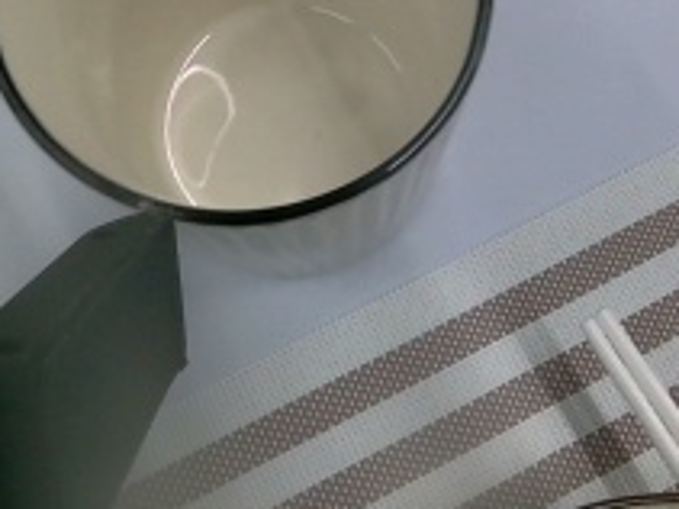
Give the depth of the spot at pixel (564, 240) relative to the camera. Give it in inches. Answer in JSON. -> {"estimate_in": 8.0}
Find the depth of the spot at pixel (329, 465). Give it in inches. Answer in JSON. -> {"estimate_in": 7.8}
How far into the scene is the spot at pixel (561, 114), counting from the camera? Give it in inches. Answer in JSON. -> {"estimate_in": 8.3}
